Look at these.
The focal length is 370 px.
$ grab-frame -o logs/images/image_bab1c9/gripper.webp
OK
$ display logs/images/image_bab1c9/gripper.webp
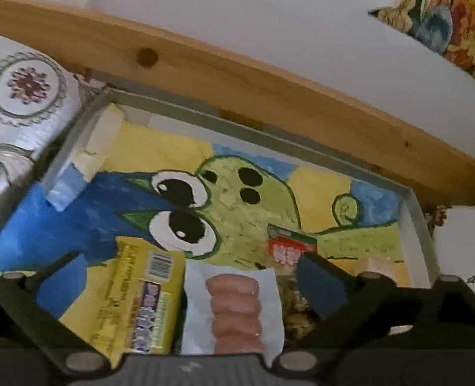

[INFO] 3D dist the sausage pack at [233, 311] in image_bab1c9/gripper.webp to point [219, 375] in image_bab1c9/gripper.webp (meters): 0.165
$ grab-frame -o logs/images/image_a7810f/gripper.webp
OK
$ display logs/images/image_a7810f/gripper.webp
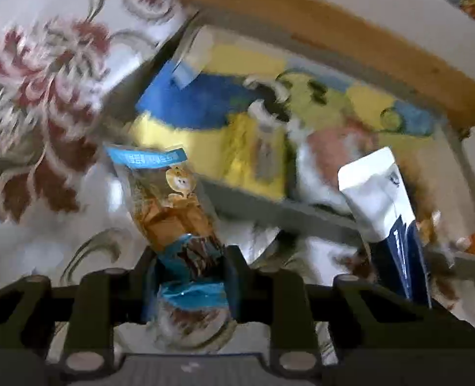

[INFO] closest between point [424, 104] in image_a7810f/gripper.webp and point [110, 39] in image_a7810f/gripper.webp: point [110, 39] in image_a7810f/gripper.webp
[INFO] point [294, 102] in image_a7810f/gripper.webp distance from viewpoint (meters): 0.385
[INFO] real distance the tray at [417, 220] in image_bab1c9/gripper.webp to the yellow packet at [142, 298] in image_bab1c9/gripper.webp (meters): 0.297
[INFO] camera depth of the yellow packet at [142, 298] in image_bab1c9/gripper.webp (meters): 0.228
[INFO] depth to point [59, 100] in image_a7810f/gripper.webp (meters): 0.235
